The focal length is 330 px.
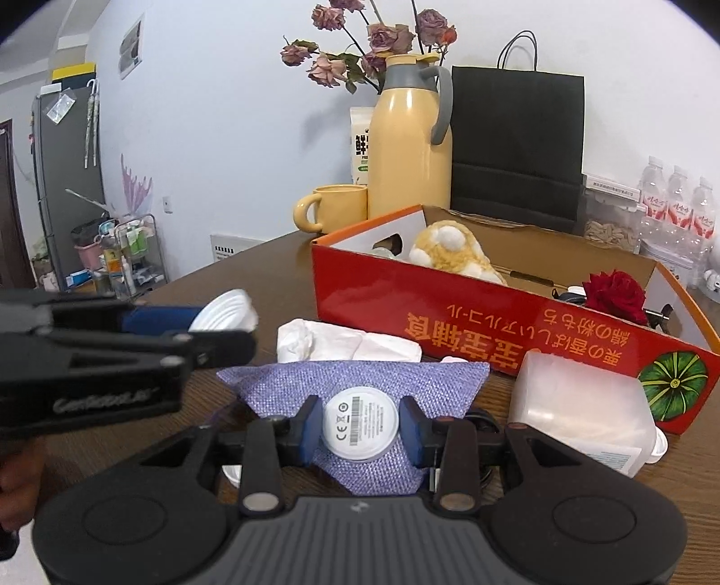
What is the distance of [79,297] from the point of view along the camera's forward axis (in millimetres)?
135

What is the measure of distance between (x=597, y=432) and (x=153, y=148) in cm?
182.0

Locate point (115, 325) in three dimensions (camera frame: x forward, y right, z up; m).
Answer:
(0.145, -0.132, 0.000)

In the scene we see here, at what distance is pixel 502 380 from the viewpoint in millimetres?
217

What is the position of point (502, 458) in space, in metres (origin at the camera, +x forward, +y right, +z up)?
(0.083, 0.040, -0.038)

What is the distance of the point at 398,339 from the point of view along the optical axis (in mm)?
248

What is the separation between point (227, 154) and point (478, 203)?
0.89 m

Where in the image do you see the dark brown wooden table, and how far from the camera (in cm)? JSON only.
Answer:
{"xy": [270, 261], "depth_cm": 44.5}

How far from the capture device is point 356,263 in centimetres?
24.0

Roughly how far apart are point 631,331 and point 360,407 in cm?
16.3

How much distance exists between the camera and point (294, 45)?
514 mm

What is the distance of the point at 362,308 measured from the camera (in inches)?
10.14

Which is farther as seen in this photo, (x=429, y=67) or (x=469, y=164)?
(x=469, y=164)

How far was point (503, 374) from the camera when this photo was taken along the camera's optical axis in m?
0.22

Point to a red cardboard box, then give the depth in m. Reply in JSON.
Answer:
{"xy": [450, 315], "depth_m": 0.217}

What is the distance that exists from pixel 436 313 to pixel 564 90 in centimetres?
49.5

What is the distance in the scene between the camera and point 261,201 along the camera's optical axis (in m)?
1.00

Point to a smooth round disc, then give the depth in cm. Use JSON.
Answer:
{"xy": [360, 425], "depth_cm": 13.6}

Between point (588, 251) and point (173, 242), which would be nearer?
point (588, 251)

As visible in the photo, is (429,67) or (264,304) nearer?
(264,304)
